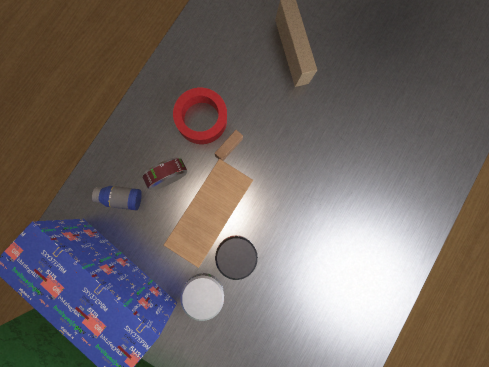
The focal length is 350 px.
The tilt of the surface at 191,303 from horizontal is 0 deg.
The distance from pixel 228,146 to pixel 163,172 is 14 centimeters.
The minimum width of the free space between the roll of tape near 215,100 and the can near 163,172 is 4 centimeters.
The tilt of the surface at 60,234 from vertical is 0 deg.
